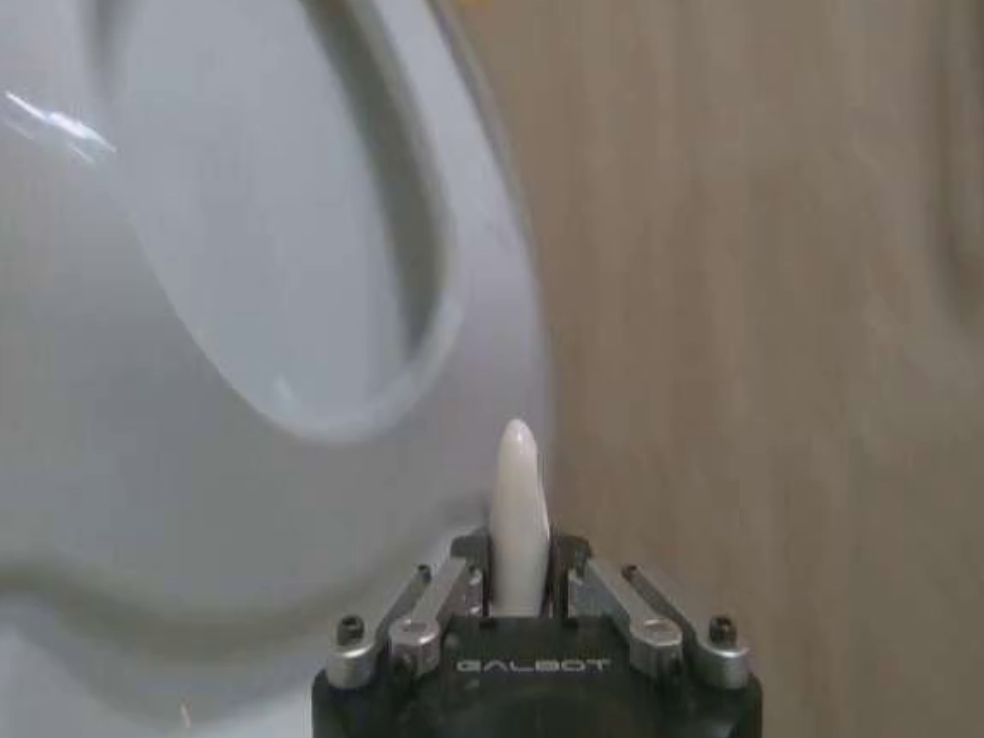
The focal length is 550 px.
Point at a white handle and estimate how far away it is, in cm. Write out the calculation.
Location: (517, 504)
Edge pixels: (490, 518), (548, 518)
Span in the image = 548 - 490 = 58 px
Real span ≈ 2.0 cm
Distance = focal length × real span / span in the image = 550 × 2.0 / 58 = 19.0 cm
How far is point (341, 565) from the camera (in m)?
0.30
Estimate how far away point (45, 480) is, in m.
0.19
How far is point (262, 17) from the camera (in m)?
0.36
